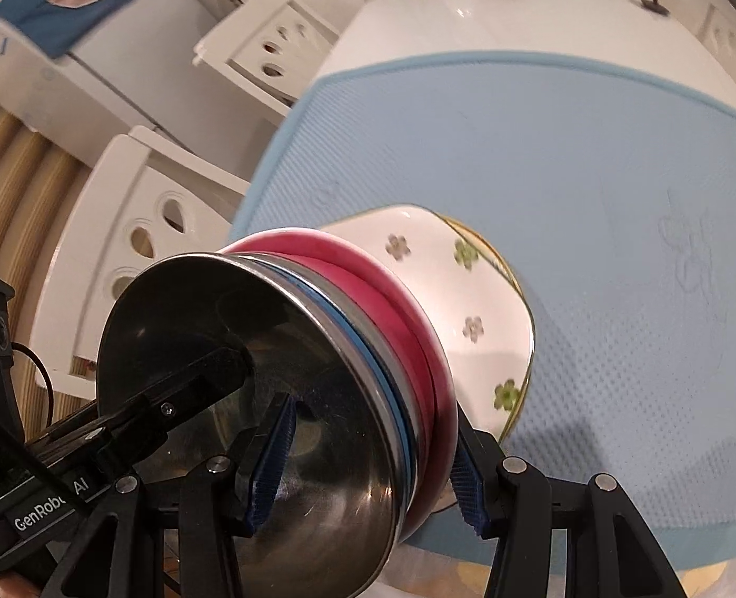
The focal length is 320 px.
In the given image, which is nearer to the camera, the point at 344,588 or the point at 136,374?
the point at 344,588

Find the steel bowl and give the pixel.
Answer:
(260, 419)

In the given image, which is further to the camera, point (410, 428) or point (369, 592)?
point (369, 592)

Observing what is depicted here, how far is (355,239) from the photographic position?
0.21 meters

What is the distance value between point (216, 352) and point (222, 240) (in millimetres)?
383

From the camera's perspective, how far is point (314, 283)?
85 mm

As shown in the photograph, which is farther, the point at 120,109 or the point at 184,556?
the point at 120,109

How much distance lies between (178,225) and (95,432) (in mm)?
425

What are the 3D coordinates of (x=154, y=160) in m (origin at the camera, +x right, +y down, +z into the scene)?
(-0.296, -0.201, 0.353)

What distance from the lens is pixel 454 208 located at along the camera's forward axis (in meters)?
0.25

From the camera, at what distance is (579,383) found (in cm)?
17.0

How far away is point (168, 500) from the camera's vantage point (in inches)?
2.22

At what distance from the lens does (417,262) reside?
0.20 metres

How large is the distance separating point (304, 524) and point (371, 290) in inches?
3.60

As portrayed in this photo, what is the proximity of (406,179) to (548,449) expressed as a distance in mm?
240

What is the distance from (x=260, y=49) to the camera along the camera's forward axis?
44.5cm

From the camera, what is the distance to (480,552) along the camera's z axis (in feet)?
0.49

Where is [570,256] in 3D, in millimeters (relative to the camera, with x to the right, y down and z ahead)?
(145, -33, 198)
